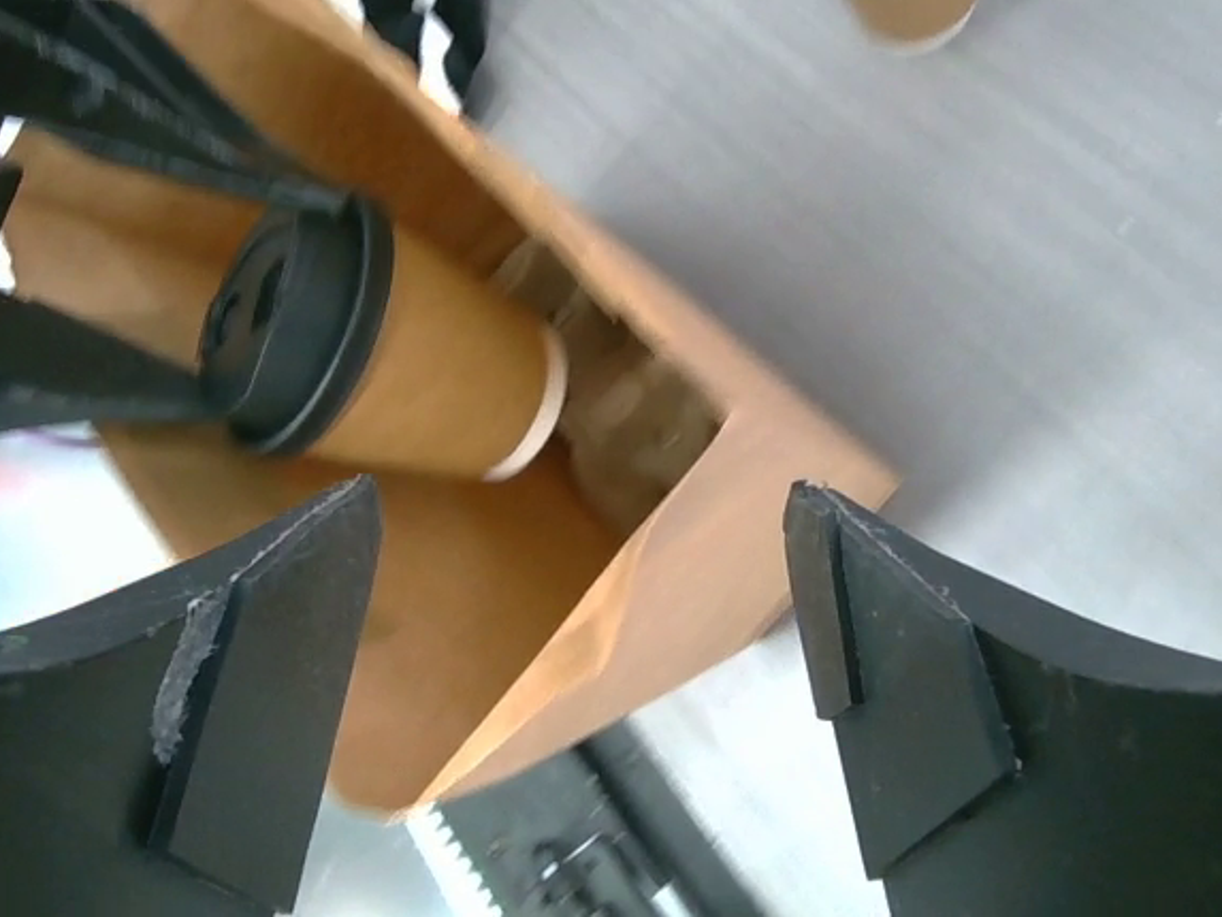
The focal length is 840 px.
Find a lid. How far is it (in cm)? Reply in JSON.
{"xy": [293, 318], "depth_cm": 22.7}
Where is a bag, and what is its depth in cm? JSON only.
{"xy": [463, 645], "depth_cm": 26.5}
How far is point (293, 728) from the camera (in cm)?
11.0
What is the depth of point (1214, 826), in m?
0.05
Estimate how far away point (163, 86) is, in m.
0.21
